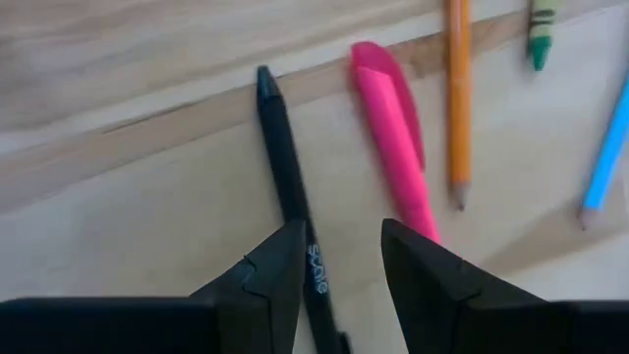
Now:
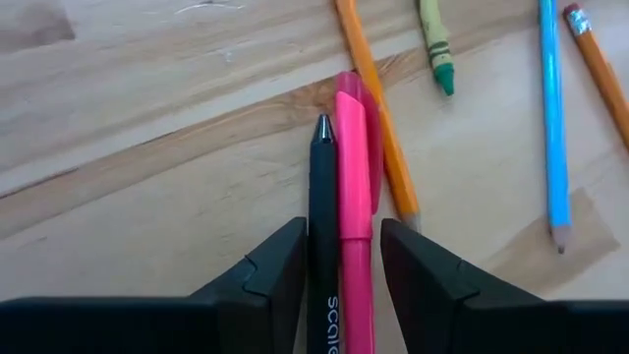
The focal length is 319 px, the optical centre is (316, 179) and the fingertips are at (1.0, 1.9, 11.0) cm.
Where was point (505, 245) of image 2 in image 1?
[533, 219]
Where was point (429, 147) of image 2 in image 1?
[499, 120]
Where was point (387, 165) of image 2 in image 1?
[452, 134]
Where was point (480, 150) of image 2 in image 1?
[538, 130]
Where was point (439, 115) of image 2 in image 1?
[521, 88]
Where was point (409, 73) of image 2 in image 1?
[505, 40]
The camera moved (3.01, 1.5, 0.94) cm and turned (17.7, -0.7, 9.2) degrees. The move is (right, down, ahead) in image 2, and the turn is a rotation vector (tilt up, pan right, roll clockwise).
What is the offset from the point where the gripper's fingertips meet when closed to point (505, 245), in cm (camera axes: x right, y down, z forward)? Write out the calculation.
Same point in image 1: (533, 219)
Lens distortion: small
With the camera's turn undone = (533, 219) rotated by (-17.7, 0.7, -9.2) degrees = (567, 287)
Shift in x = 567 − 505 = 62 px
Pixels from centre = 567 − 316 = 251 px
Depth = (focal length × move right − pixels from centre × move ahead) ÷ shift = (319 × 3.01 − 251 × 0.94) ÷ 62 = (960.19 − 235.94) ÷ 62 = 724.25 ÷ 62 = 11.7 cm
Right of the camera = (x − centre x) × depth ÷ focal length = (505 − 316) × 11.7 ÷ 319 = 6.9 cm
Down from the camera = (y − centre y) × depth ÷ focal length = (245 − 179) × 11.7 ÷ 319 = 2.4 cm
Offset = (right, down, depth) − fingertips = (6.9, 2.4, 11.7) − (1.0, 1.9, 11.0) = (5.9, 0.5, 0.7) cm
Between the fingers? no
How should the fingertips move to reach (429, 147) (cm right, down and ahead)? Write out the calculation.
Same point in image 1: (499, 120)
Lens distortion: small
With the camera's turn undone = (499, 120) rotated by (-17.7, 0.7, -9.2) degrees = (496, 190)
Shift in x = 496 − 429 = 67 px
Pixels from centre = 496 − 316 = 180 px
Depth = (focal length × move right − pixels from centre × move ahead) ÷ shift = (319 × 3.01 − 180 × 0.94) ÷ 67 = (960.19 − 169.2) ÷ 67 = 790.99 ÷ 67 = 11.8 cm
Right of the camera = (x − centre x) × depth ÷ focal length = (429 − 316) × 11.8 ÷ 319 = 4.2 cm
Down from the camera = (y − centre y) × depth ÷ focal length = (147 − 179) × 11.8 ÷ 319 = -1.2 cm
Offset = (right, down, depth) − fingertips = (4.2, -1.2, 11.8) − (1.0, 1.9, 11.0) = (3.2, -3.1, 0.8) cm
Between the fingers? no
